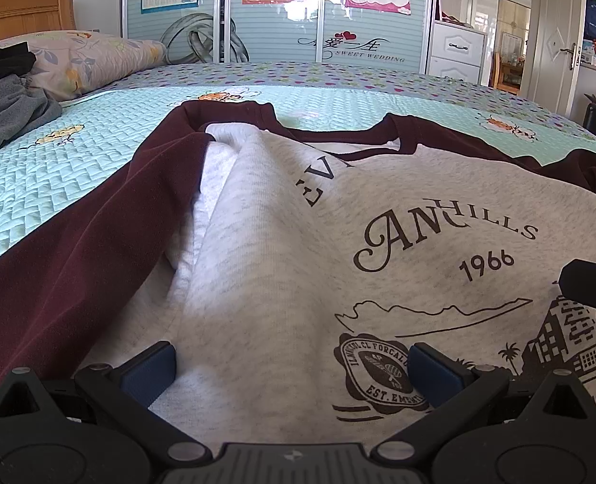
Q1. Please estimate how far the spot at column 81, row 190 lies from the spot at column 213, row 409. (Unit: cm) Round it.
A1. About 29 centimetres.

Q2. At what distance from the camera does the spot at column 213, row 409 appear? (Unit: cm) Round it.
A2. The spot at column 213, row 409 sits about 11 centimetres away.

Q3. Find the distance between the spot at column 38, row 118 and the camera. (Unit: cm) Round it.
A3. Looks like 58 centimetres.

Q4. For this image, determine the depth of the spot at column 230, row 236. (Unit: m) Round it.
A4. About 0.17 metres.

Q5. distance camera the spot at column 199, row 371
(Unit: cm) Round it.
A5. Somewhere near 12 centimetres.

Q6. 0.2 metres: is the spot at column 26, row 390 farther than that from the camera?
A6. no

